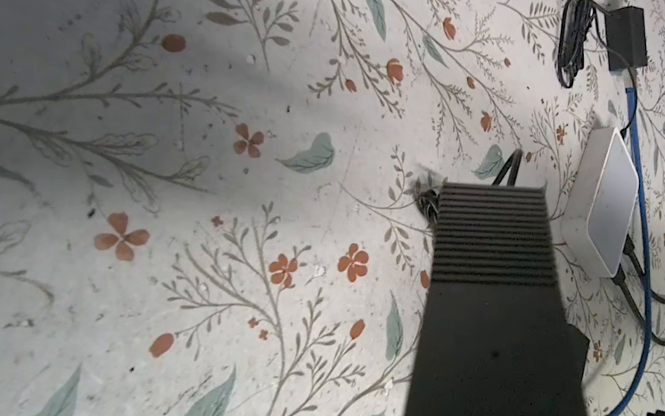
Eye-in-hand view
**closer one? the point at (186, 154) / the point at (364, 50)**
the point at (186, 154)

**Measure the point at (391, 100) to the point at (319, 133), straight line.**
approx. 1.8 inches

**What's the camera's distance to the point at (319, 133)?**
approx. 9.4 inches

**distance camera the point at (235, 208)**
approx. 8.5 inches

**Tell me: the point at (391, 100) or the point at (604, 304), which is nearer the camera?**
the point at (391, 100)

